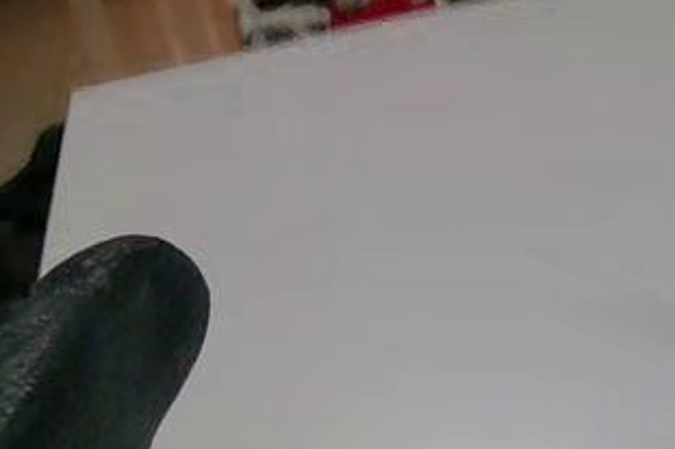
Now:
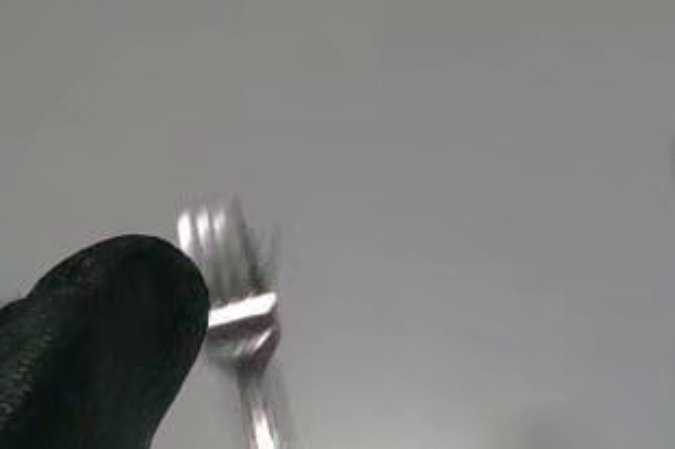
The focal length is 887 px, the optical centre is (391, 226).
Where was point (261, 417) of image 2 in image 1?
out of view
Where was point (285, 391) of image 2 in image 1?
out of view
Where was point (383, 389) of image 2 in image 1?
out of view
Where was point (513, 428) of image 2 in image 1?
out of view
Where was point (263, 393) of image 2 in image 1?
out of view
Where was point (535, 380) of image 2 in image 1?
out of view
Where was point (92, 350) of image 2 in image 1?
on the gripper
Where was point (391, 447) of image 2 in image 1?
out of view
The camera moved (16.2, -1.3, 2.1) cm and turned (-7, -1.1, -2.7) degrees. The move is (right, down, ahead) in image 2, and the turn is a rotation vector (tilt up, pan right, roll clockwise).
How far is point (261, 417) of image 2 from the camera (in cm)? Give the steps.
Match in image 1: out of view, so can't triangulate
Estimated depth ≈ 24.4 cm
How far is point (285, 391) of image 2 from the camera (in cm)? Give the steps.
Match in image 1: out of view, so can't triangulate
Estimated depth ≈ 25.2 cm
